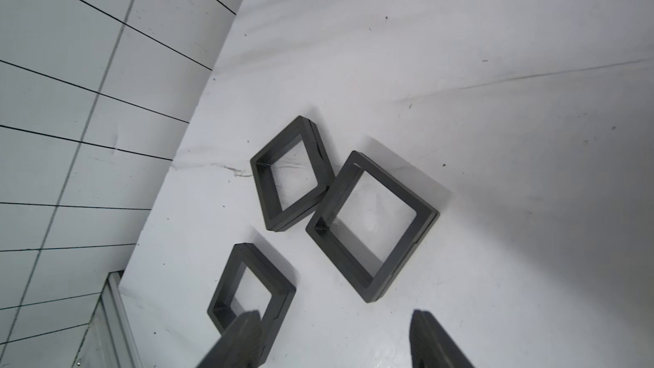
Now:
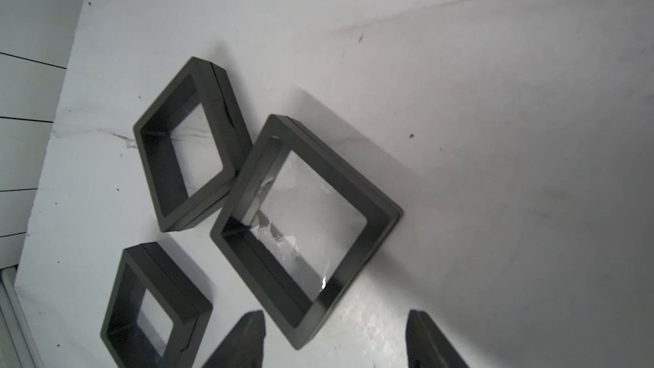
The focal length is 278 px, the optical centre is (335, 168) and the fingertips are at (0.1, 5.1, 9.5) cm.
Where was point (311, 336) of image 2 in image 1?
[376, 295]
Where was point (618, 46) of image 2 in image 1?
[565, 113]
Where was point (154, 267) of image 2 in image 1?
[254, 258]
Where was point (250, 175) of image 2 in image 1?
[335, 190]
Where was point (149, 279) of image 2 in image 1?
[254, 265]
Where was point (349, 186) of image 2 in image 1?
[406, 194]
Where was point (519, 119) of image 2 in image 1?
[511, 154]
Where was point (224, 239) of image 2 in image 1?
[316, 232]
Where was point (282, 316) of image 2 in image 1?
[357, 280]
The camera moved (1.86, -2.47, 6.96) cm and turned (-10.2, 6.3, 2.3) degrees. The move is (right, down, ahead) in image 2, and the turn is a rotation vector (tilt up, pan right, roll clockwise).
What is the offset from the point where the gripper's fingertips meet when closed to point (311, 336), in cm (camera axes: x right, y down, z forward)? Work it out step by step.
Same point in image 1: (376, 295)
Lens distortion: small
Without the rotation = (376, 295) rotated by (10.2, -6.3, -2.3) degrees = (347, 237)
Shift in y = 237 - 336 = -99 px
Pixels from centre = 237 - 168 = 69 px
Depth = (focal length · move down - pixels from centre · move ahead) / shift = (278 · (-2.47) - 69 · 6.96) / (-99) = (-686.66 - 480.24) / (-99) = -1166.9 / (-99) = 11.8 cm
Right of the camera ≈ -1.0 cm
Down from the camera ≈ 6.6 cm
Offset = (right, down, depth) - fingertips = (-1.0, 6.6, 11.8) - (0.1, 5.1, 9.5) = (-1.1, 1.5, 2.3) cm
Between the fingers? no
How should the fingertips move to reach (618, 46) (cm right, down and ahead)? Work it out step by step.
Same point in image 1: (565, 113)
Lens distortion: small
Without the rotation = (565, 113) rotated by (10.2, -6.3, -2.3) degrees = (525, 57)
Shift in x = 525 - 618 = -93 px
Pixels from centre = 525 - 335 = 190 px
Depth = (focal length · move right - pixels from centre · move ahead) / shift = (278 · 1.86 - 190 · 6.96) / (-93) = (517.08 - 1322.4) / (-93) = -805.32 / (-93) = 8.7 cm
Right of the camera ≈ 8.9 cm
Down from the camera ≈ -3.6 cm
Offset = (right, down, depth) - fingertips = (8.9, -3.6, 8.7) - (0.1, 5.1, 9.5) = (8.8, -8.7, -0.8) cm
Between the fingers? no
